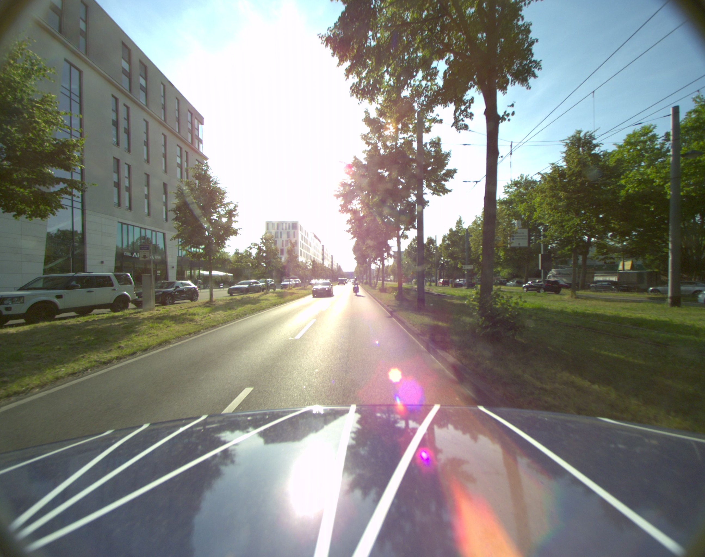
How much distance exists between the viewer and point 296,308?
46.7ft

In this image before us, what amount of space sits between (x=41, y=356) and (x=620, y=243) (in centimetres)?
4626

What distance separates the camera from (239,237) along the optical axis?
16.2 m

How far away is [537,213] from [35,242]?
47.9 m

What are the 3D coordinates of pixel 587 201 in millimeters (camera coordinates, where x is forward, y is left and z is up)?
(14520, -13694, 4679)

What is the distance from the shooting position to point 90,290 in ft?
33.7

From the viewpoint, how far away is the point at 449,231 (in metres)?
35.2

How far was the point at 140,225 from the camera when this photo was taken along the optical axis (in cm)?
2559

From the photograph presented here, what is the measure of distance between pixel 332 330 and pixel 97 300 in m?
10.4

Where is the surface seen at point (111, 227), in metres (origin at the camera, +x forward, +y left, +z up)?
(22.55, 22.05, 4.91)

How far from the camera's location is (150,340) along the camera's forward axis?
22.1ft

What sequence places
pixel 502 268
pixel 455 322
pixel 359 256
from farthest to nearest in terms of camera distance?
pixel 502 268
pixel 359 256
pixel 455 322

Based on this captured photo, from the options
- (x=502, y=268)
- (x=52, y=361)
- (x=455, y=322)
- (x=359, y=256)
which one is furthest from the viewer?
(x=502, y=268)

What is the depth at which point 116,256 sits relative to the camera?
23.1 metres

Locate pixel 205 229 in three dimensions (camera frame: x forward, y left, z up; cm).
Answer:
(1462, 879, 307)

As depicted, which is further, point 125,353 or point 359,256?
point 359,256

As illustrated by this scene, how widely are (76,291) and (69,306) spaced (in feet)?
1.99

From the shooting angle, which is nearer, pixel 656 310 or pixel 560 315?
pixel 560 315

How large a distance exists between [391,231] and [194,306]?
13.3m

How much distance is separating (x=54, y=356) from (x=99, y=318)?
723cm

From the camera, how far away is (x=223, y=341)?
698cm

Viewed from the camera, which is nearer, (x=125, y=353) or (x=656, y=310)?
(x=125, y=353)

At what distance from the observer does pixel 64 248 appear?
20527 millimetres
